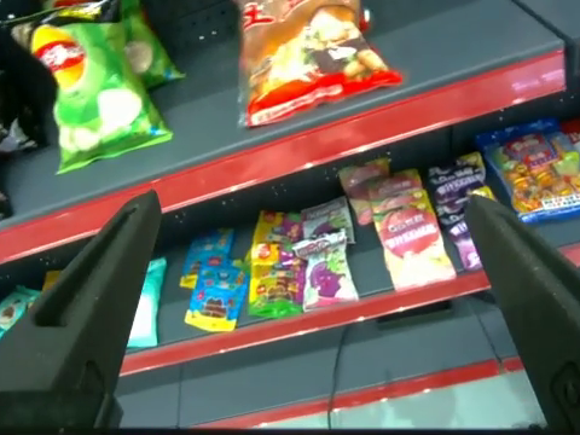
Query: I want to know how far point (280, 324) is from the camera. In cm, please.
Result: 75.7 centimeters
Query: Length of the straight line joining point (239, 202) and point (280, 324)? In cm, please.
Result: 30.5 centimeters
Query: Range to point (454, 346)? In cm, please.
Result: 101.3 centimeters
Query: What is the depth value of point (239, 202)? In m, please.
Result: 0.919 meters
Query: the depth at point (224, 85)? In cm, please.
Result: 55.1 centimeters
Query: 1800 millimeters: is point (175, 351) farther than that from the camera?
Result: No
